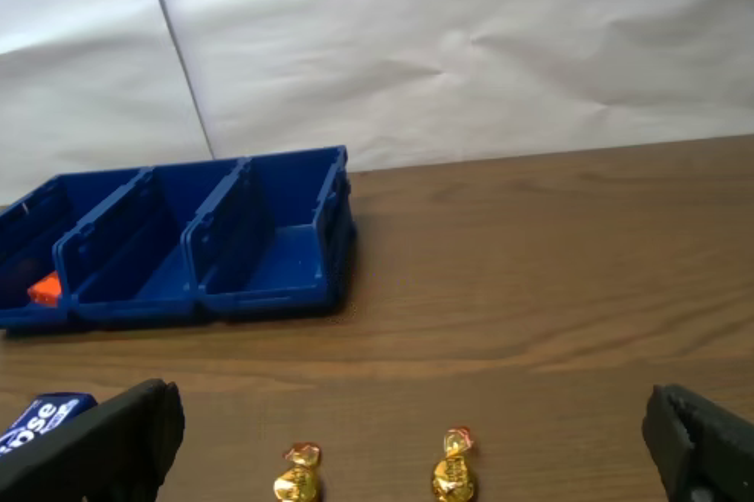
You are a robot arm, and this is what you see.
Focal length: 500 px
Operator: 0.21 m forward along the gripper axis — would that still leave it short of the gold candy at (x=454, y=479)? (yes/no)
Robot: No
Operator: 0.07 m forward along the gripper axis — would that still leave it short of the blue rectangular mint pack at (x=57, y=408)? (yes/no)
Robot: Yes
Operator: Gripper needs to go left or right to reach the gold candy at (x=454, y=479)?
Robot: Right
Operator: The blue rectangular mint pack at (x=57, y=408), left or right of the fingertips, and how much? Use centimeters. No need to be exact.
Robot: 23 cm to the left
